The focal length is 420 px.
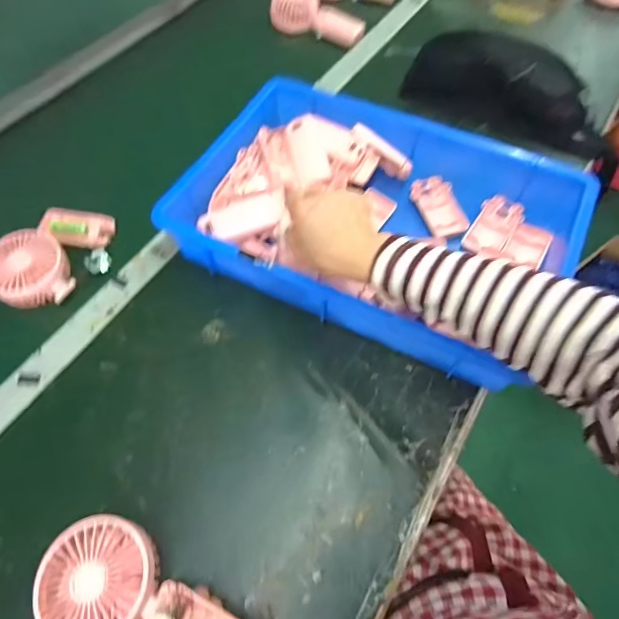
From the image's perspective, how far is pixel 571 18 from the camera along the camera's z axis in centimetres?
88.0

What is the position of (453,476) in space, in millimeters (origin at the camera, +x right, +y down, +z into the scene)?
(194, 225, 560)

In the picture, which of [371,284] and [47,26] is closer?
[371,284]

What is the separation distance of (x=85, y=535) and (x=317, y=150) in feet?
1.60

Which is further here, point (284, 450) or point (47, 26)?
point (47, 26)

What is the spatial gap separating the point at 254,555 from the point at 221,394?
0.16m

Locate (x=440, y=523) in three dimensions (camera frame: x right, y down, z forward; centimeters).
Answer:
(15.5, 25.4, 48.9)

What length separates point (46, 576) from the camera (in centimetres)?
32.1

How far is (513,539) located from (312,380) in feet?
0.95

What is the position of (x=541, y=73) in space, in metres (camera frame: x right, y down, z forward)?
(0.343, -0.348, 0.651)

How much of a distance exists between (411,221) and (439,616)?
1.439 feet

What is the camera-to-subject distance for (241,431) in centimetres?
42.6

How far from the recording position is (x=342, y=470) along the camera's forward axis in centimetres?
40.3

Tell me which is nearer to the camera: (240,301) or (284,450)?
(284,450)

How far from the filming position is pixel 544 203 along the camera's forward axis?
0.54 m

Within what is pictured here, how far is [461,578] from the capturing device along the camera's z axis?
389 millimetres

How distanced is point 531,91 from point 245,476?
0.67 metres

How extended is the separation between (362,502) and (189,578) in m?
0.17

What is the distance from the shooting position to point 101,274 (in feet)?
1.78

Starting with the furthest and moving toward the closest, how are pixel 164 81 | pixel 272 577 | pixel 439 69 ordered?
pixel 164 81, pixel 439 69, pixel 272 577

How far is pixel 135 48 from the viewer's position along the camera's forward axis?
0.82 meters

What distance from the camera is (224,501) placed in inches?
15.31

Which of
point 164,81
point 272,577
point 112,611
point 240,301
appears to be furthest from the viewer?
point 164,81
